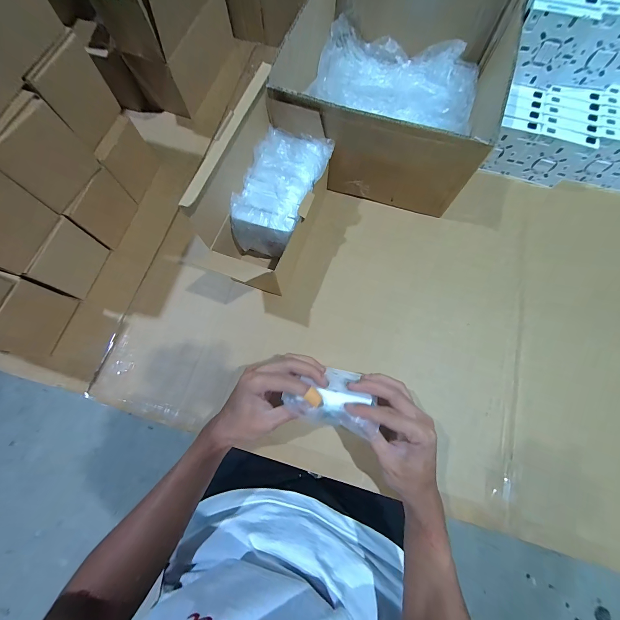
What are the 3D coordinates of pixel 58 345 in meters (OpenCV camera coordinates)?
(-0.377, 0.054, 0.420)

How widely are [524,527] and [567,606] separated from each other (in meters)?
1.12

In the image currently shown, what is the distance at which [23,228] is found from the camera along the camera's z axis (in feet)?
1.11

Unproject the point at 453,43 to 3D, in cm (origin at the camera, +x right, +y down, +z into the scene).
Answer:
(25.0, -46.4, 49.1)

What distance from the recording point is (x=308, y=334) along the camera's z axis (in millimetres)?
460

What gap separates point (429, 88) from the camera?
51.4cm

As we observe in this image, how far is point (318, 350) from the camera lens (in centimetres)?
45.9

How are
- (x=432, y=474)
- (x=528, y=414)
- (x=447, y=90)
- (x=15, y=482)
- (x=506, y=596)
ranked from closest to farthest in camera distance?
(x=432, y=474) < (x=528, y=414) < (x=447, y=90) < (x=506, y=596) < (x=15, y=482)

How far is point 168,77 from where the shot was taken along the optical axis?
48.3 centimetres

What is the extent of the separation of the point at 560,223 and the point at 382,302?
34.0 cm

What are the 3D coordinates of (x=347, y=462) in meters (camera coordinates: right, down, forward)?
(0.051, 0.207, 0.370)

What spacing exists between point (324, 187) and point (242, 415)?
396 millimetres

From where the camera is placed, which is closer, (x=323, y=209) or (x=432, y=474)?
(x=432, y=474)

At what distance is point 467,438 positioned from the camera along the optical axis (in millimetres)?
383

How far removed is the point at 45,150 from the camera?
1.096ft

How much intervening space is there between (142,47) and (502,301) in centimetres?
69.6

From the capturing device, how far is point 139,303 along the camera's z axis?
1.448 feet

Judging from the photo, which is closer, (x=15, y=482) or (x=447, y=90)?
(x=447, y=90)

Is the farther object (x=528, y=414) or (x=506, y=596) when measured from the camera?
(x=506, y=596)

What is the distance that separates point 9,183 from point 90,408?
3.492 ft

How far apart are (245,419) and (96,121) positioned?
460mm

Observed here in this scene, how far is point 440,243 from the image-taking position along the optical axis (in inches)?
18.41

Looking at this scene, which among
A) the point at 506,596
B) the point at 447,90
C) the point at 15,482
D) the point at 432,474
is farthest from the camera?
the point at 15,482
